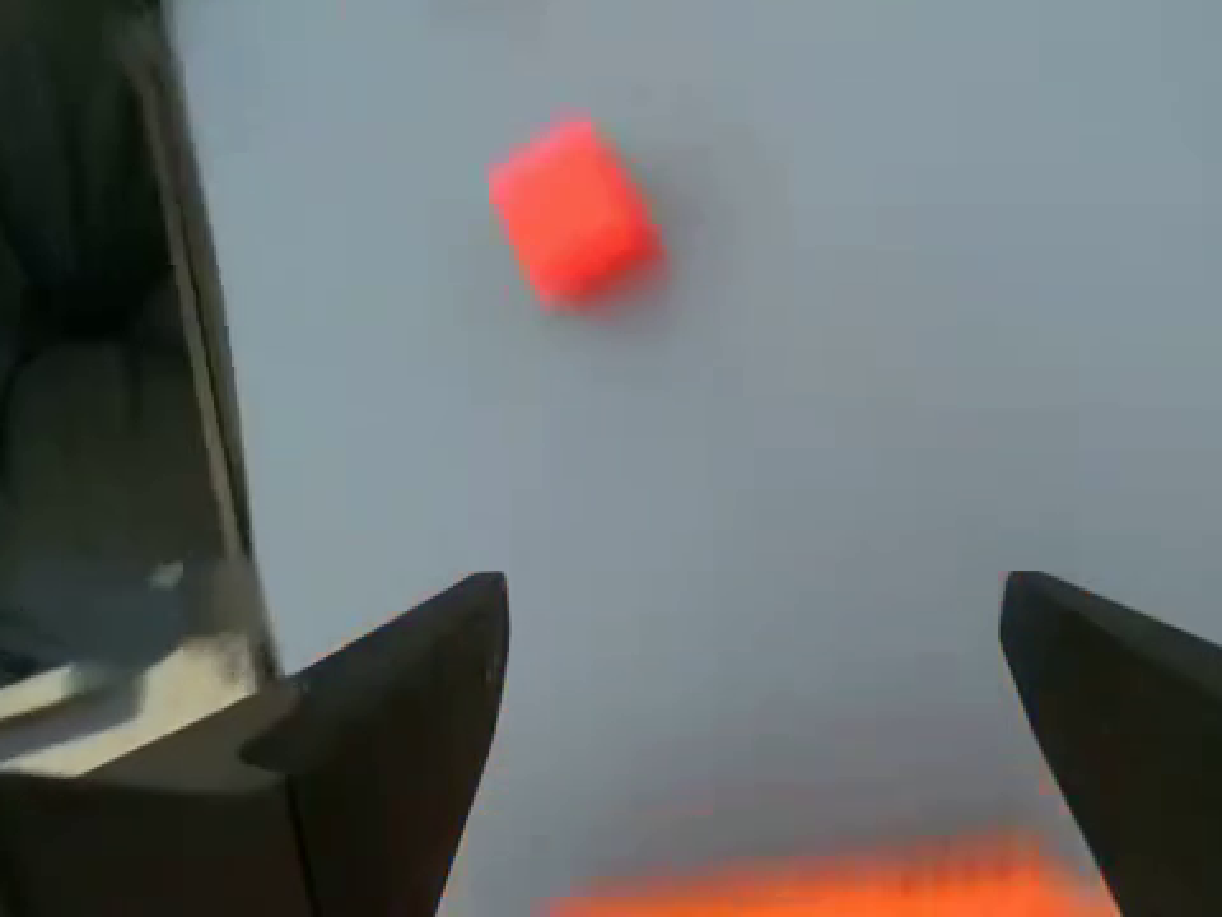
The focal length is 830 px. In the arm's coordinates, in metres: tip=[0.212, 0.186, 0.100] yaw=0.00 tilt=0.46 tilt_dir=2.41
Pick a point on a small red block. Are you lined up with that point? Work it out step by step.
Small red block: pixel (574, 207)
Spot straight below the gripper: (866, 510)
Offset right in the image ≈ -0.068 m
Offset up in the image ≈ 0.075 m
Image right, in the arm's axes = (cos(yaw), sin(yaw)) = (cos(0.00), sin(0.00)) = (1.000, 0.000)
Image up, in the arm's axes = (-sin(yaw), cos(yaw)) = (0.000, 1.000)
Move = offset right × image right + offset up × image up = -0.068 × (1.000, 0.000) + 0.075 × (0.000, 1.000) = (-0.068, 0.075) m
Goal = tip + move = (0.212, 0.186) + (-0.068, 0.075) = (0.144, 0.261) m
Distance to move = √((-0.068)² + 0.075²) = 0.101 m
Lined up (within 0.02 m)? 0.101 ≥ 0.02, so no
